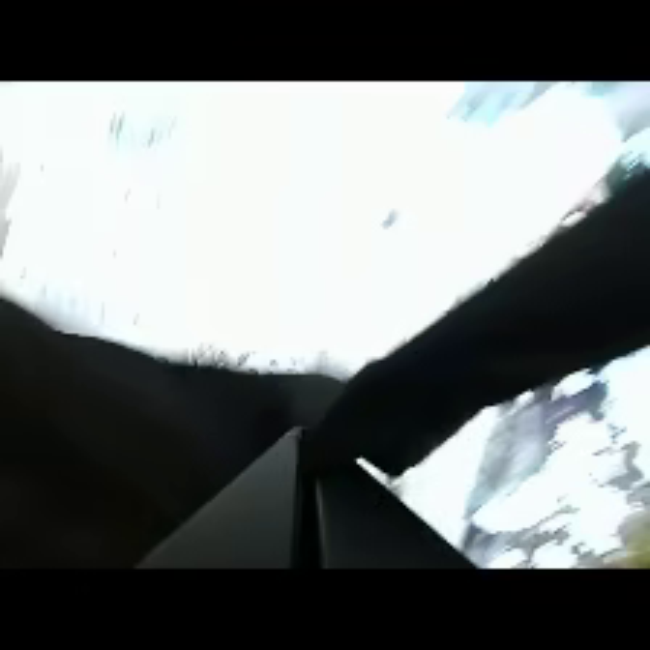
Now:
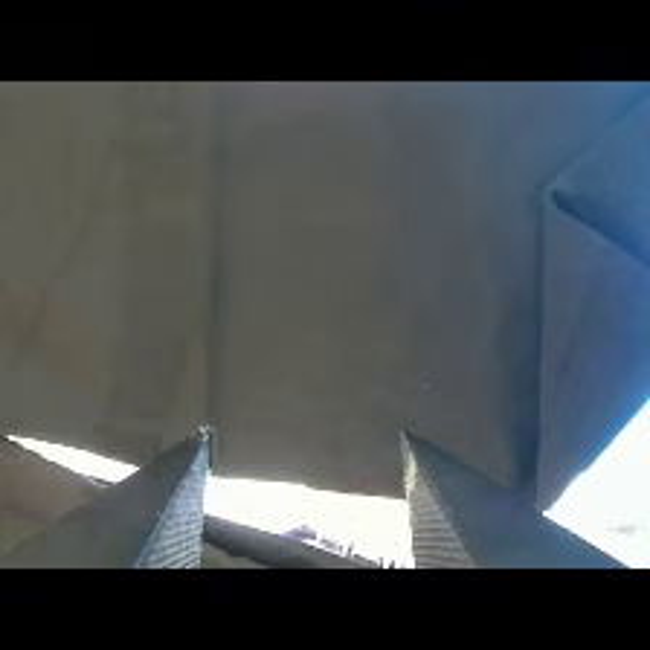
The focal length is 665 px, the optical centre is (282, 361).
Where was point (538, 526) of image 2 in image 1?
on the gripper
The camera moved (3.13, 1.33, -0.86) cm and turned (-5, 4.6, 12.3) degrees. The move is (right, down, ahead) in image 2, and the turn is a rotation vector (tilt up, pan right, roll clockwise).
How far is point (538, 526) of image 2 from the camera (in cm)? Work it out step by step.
Same point in image 1: it moves with the camera, so can't triangulate
Depth ≈ 11.5 cm
